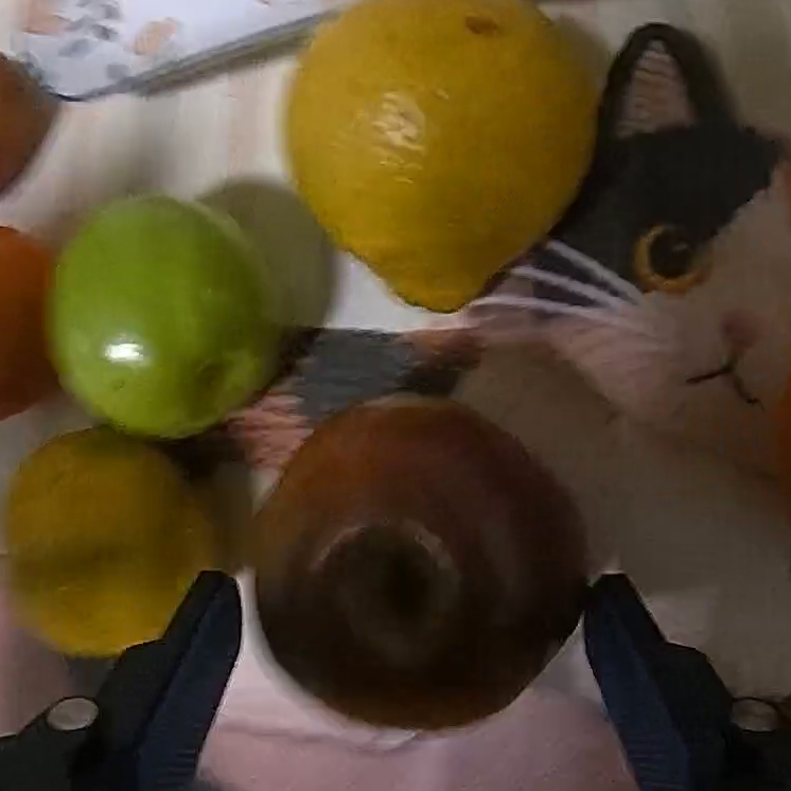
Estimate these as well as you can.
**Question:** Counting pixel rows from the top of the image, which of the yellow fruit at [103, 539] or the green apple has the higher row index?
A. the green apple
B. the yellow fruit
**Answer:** B.

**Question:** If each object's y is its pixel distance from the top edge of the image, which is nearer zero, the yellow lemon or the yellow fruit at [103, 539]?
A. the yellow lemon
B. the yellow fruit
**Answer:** A.

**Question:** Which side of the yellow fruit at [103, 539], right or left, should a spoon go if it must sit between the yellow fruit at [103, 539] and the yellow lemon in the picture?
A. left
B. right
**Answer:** B.

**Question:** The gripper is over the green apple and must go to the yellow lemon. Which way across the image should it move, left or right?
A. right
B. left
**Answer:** A.

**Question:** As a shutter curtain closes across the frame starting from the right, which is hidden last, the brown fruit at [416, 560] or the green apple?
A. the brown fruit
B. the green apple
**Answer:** B.

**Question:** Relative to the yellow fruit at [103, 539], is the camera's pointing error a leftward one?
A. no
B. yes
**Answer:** A.

